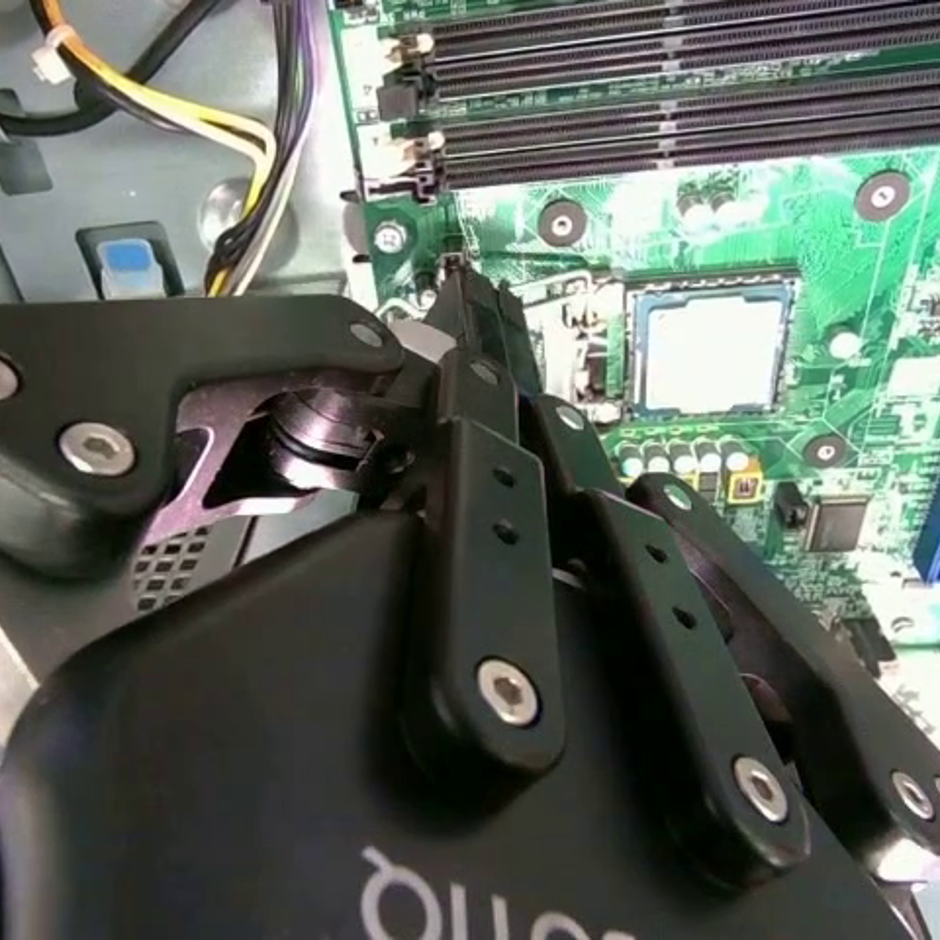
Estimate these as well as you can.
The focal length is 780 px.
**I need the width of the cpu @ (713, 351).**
Around 4 cm, I'd say.

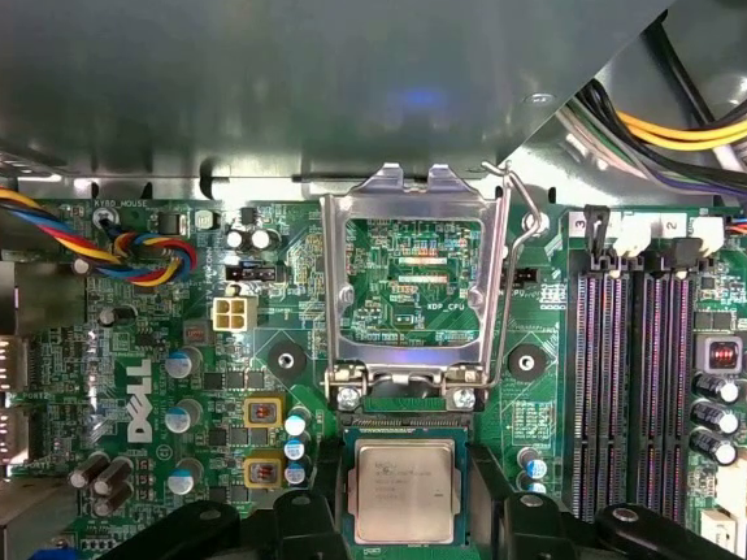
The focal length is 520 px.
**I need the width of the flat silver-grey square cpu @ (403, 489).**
Around 3 cm, I'd say.

